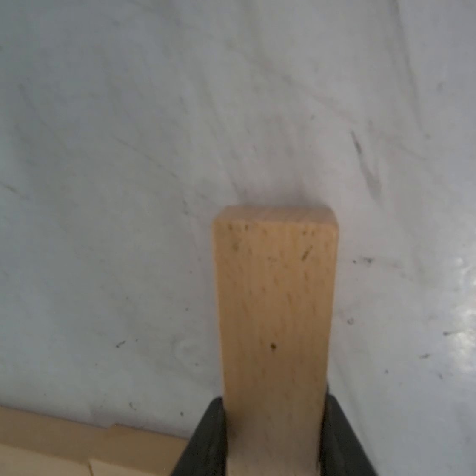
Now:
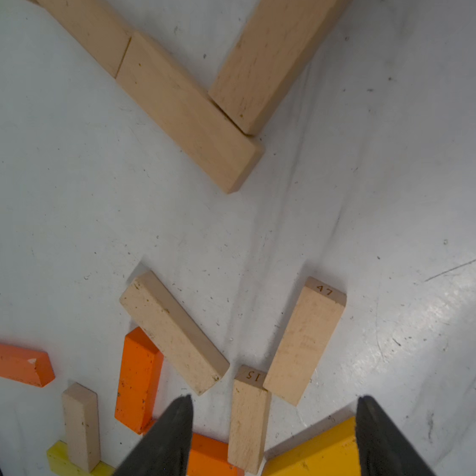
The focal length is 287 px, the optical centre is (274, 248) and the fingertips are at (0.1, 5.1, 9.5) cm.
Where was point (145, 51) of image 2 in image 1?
[115, 473]
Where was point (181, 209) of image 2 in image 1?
out of view
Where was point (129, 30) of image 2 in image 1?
[84, 459]
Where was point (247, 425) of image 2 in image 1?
out of view
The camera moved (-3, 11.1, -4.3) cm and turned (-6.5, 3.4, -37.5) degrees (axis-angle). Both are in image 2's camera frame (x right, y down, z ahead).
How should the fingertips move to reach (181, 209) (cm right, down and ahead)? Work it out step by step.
Match in image 1: out of view, so can't triangulate
Depth ≈ 18.8 cm
Right of the camera ≈ -6.1 cm
Down from the camera ≈ -2.4 cm
From the fingertips = (right, down, depth) - fingertips = (-6.1, -2.4, 18.8) - (0.1, 5.1, 9.5) = (-6.2, -7.5, 9.3) cm
Would the fingertips close on that exact spot? no
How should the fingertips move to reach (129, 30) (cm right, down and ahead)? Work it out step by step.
Match in image 1: (84, 459)
Lens distortion: small, but non-square pixels can throw off triangulation
Depth ≈ 15.6 cm
Right of the camera ≈ -7.9 cm
Down from the camera ≈ -11.1 cm
From the fingertips = (right, down, depth) - fingertips = (-7.9, -11.1, 15.6) - (0.1, 5.1, 9.5) = (-8.0, -16.2, 6.1) cm
Would the fingertips close on that exact spot? no
